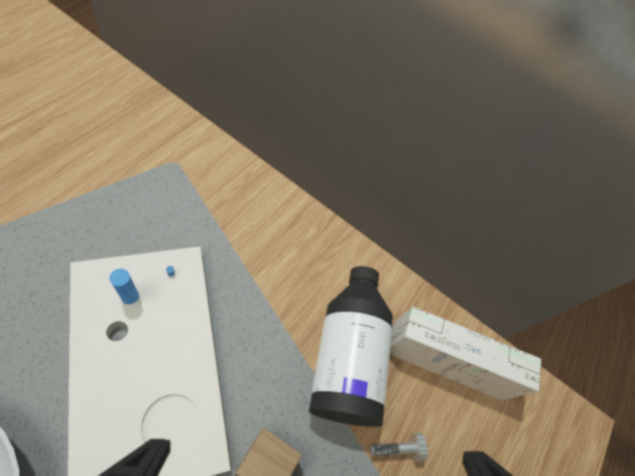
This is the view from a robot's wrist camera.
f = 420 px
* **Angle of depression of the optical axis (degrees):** 59
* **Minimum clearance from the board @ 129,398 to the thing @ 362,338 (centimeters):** 7.2
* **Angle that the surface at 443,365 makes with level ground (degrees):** 90
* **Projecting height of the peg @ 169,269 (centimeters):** 1.0
